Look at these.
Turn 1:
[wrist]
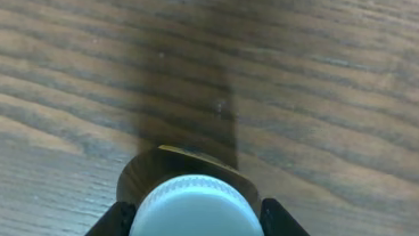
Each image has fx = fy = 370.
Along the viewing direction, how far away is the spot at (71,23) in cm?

18.6

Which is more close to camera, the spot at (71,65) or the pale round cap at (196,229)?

pale round cap at (196,229)

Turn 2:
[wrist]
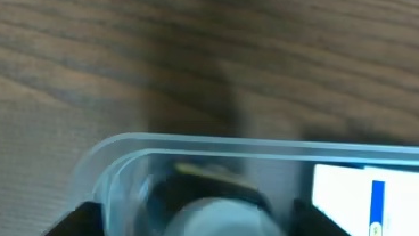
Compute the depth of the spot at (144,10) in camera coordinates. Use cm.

21.3

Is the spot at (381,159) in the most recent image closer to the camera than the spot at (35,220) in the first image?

no

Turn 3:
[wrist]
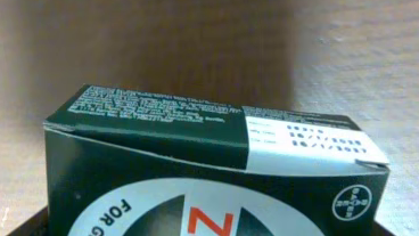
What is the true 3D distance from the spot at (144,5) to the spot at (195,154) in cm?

5.5

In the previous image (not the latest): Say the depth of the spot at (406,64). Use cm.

23.5

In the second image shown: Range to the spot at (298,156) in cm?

22.3

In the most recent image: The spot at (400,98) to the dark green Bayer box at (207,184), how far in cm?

7.4

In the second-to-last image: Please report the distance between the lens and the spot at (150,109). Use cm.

21.2

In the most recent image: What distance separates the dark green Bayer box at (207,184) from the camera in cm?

7.0

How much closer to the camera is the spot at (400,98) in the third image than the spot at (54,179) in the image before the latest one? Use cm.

9.0

